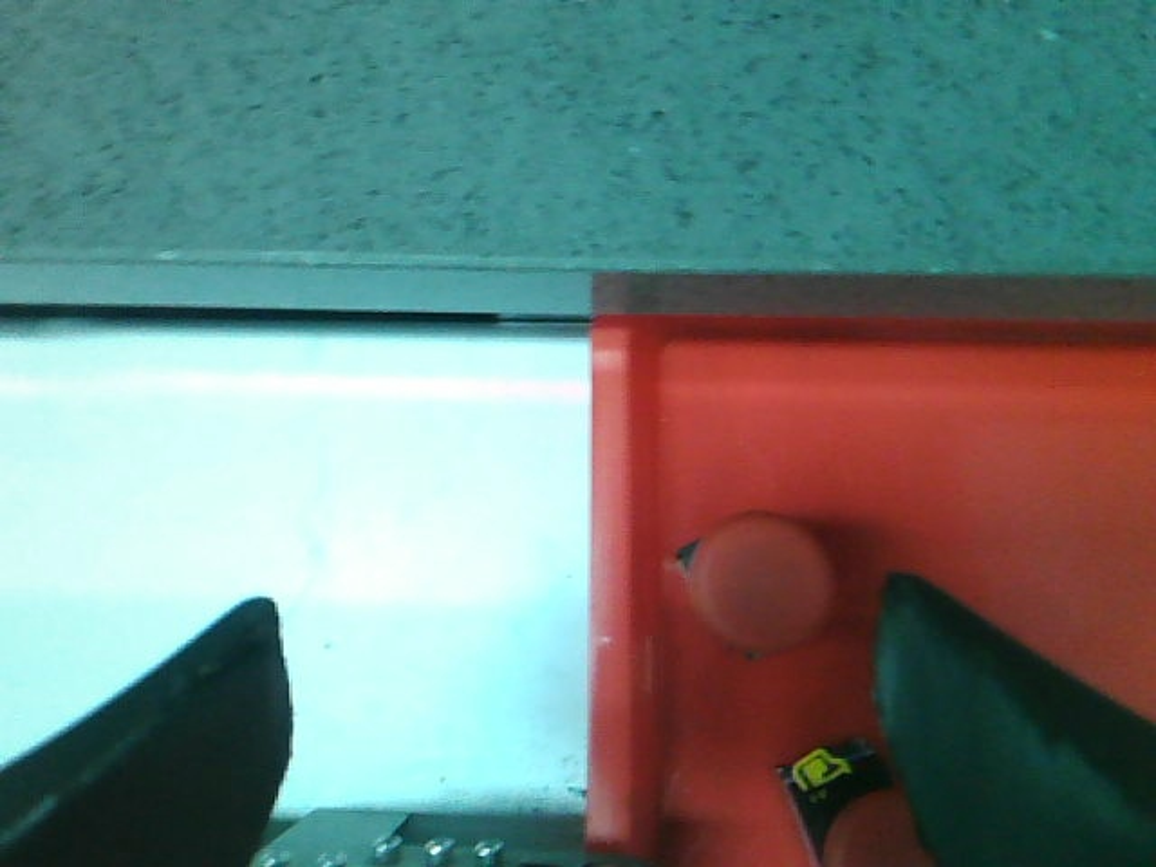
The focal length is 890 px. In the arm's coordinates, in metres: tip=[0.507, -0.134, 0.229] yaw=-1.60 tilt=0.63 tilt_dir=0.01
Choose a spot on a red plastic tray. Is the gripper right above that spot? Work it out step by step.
Red plastic tray: at (978, 459)
Where the gripper would land: (610, 658)
Gap right in the image ≈ 0.129 m
Gap up in the image ≈ 0.065 m
Image right, in the arm's axes = (cos(yaw), sin(yaw)) = (cos(-1.60), sin(-1.60)) = (-0.029, -1.000)
Image up, in the arm's axes = (-sin(yaw), cos(yaw)) = (1.000, -0.029)
Move = gap right × image right + gap up × image up = 0.129 × (-0.029, -1.000) + 0.065 × (1.000, -0.029) = (0.061, -0.131) m
Target = tip + move = (0.507, -0.134) + (0.061, -0.131) = (0.568, -0.265) m
Length of the move = √(0.061² + (-0.131)²) = 0.145 m
Lined up (within 0.02 m)? 0.145 ≥ 0.02, so no
